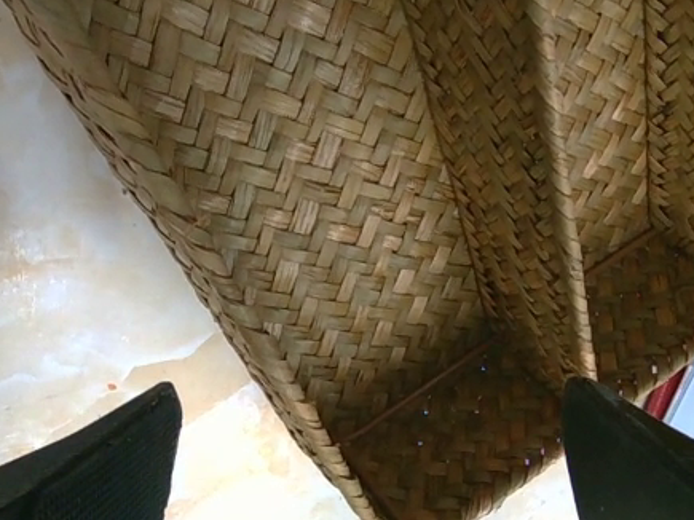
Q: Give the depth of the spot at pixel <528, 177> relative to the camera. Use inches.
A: The depth is 6.9 in.
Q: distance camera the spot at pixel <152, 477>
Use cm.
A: Roughly 12.5 cm.
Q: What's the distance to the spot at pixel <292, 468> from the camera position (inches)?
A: 10.1 in.
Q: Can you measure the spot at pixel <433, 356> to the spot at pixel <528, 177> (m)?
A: 0.101 m or so.
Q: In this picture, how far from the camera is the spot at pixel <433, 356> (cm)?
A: Depth: 25.9 cm.
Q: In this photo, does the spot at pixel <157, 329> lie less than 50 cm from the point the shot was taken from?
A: Yes.
